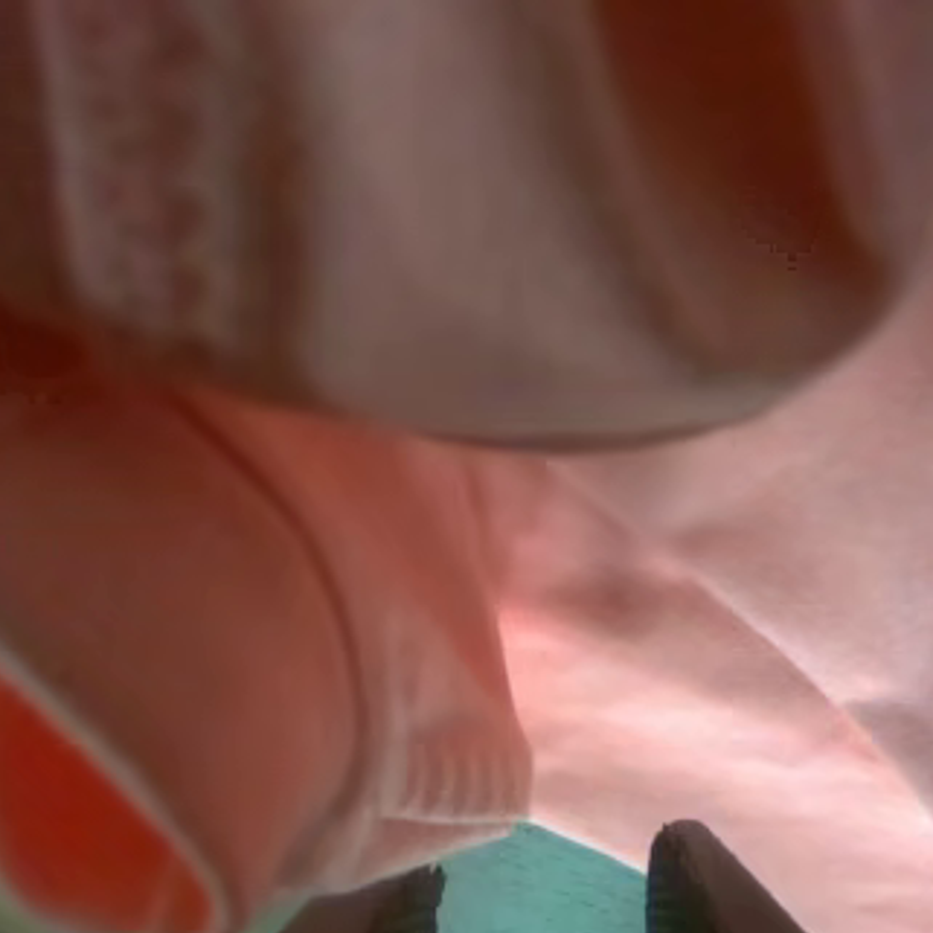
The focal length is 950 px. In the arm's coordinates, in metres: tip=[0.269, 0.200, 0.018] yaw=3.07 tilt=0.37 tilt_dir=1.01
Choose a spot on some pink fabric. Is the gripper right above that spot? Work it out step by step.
Pink fabric: pixel (716, 611)
Going straight down, the gripper lands at: (571, 692)
Gap right in the picture ≈ 0.015 m
Gap up in the picture ≈ 0.016 m
Picture right, in the arm's axes = (cos(yaw), sin(yaw)) = (cos(3.07), sin(3.07)) = (-0.997, 0.072)
Picture up, in the arm's axes = (-sin(yaw), cos(yaw)) = (-0.072, -0.997)
Move = gap right * picture right + gap up * picture up = 0.015 * (-0.997, 0.072) + 0.016 * (-0.072, -0.997) = (-0.016, -0.015) m
Target = tip + move = (0.269, 0.200) + (-0.016, -0.015) = (0.253, 0.185) m
Distance to move = sqrt((-0.016)^2 + (-0.015)^2) = 0.022 m
Lined up (within 0.02 m)? 0.022 >= 0.02, so no
